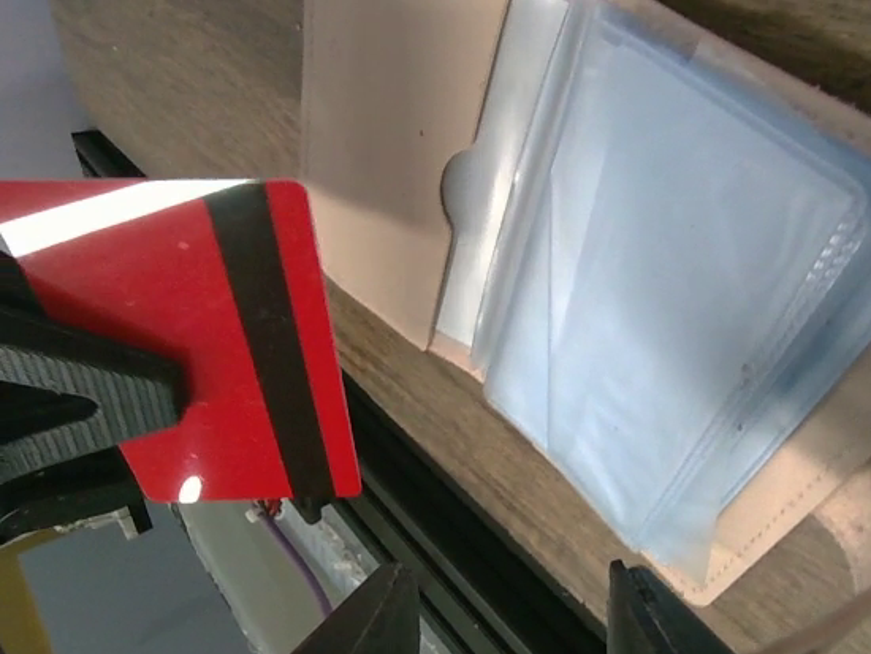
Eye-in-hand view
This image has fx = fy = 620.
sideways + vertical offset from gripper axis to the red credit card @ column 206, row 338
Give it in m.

left by 0.062 metres, up by 0.026 metres

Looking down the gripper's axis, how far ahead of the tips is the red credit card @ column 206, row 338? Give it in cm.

4.3 centimetres

